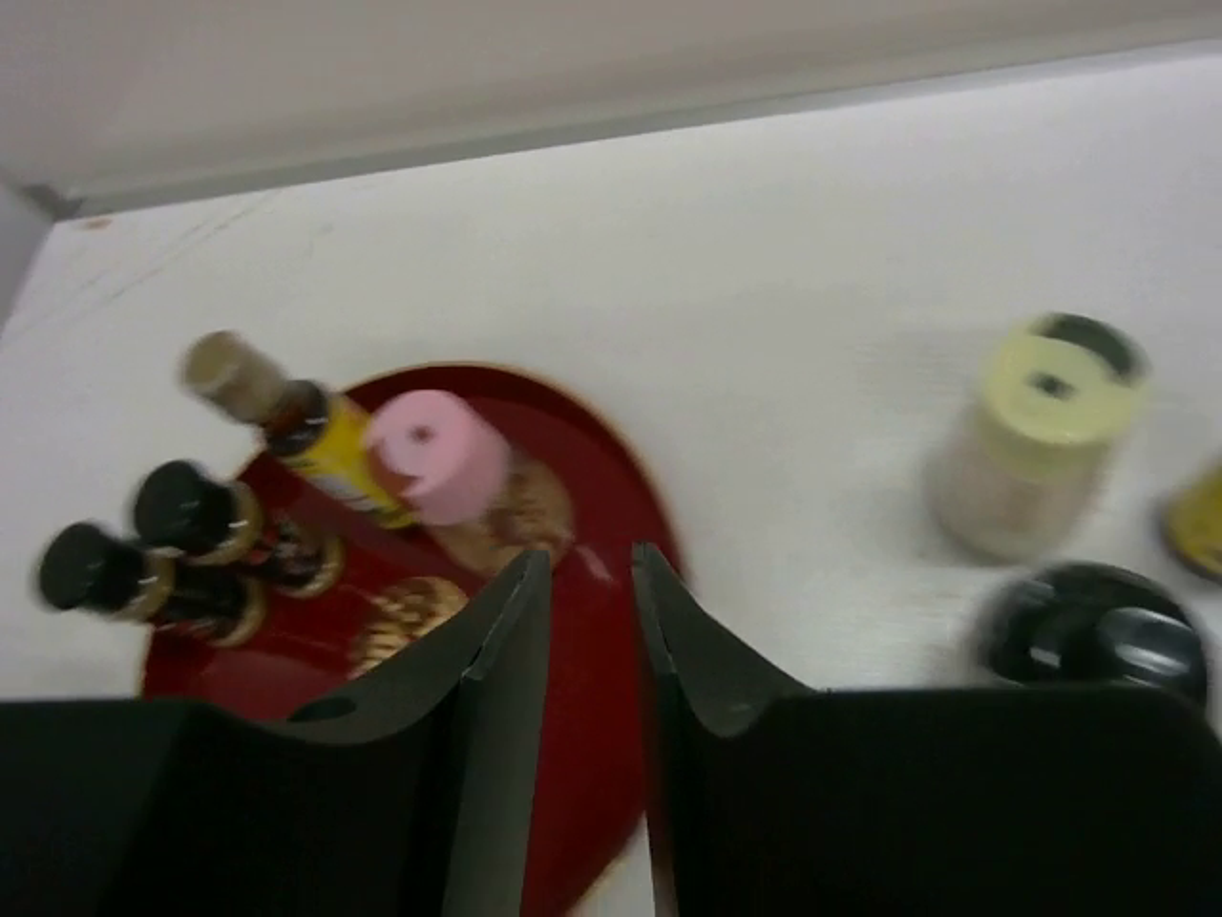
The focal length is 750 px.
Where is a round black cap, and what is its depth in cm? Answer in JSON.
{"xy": [90, 568], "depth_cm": 32.2}
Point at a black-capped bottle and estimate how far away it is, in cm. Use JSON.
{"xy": [193, 514], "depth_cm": 32.0}
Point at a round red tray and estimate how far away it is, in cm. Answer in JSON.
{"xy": [592, 768], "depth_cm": 33.1}
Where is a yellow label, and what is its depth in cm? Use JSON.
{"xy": [333, 467], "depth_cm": 33.1}
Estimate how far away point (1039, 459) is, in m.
0.239
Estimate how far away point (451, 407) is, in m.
0.295
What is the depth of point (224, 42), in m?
0.492
